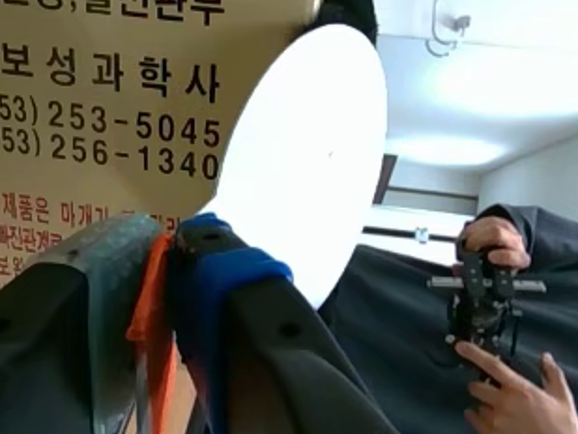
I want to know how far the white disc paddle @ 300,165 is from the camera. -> 0.163m.
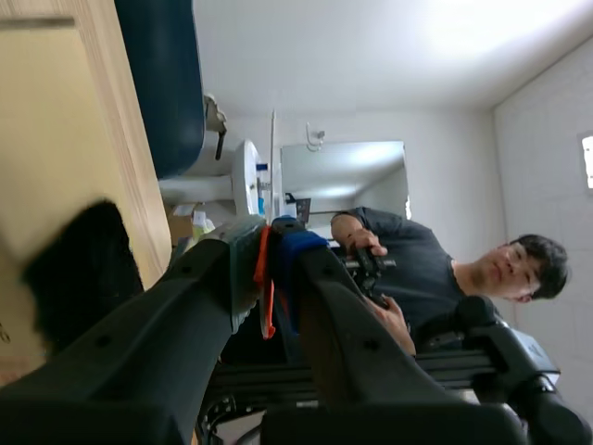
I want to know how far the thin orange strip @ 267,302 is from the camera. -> 0.119m.
